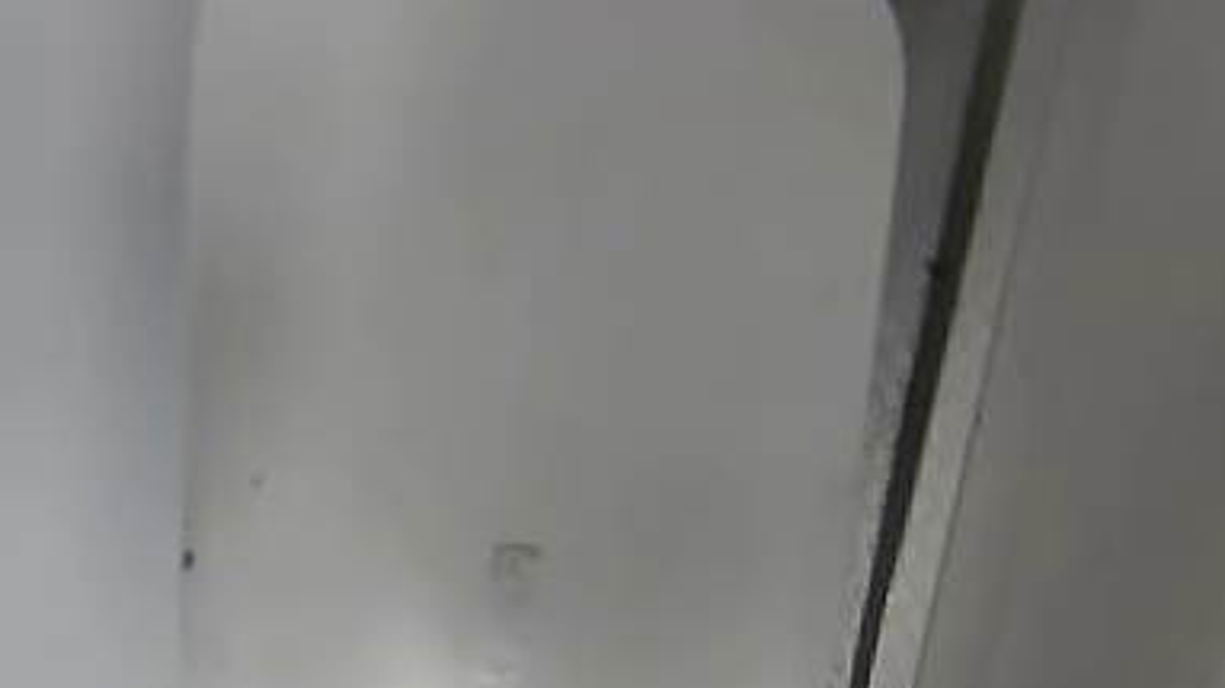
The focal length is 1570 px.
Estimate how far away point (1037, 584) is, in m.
0.19
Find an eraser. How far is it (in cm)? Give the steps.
Position in the image: (535, 513)
Endpoints: (185, 518), (849, 567)
Apparent size = sqrt((849 - 185)^2 + (567 - 518)^2) = 666 px
Actual size: about 6.6 cm
Depth = focal length * actual size / apparent size = 1570 * 6.6 / 666 = 15.6 cm
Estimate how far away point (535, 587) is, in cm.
15.7
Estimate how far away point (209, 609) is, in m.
0.16
